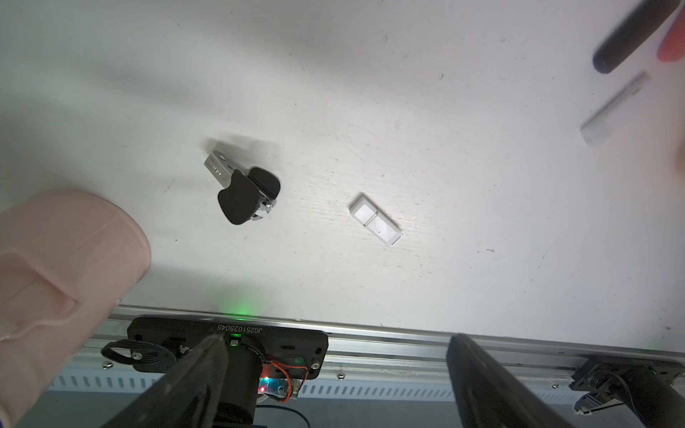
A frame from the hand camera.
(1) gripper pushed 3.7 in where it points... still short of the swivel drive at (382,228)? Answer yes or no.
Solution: yes
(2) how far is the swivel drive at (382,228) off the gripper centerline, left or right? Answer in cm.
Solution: Something like 3.8 cm right.
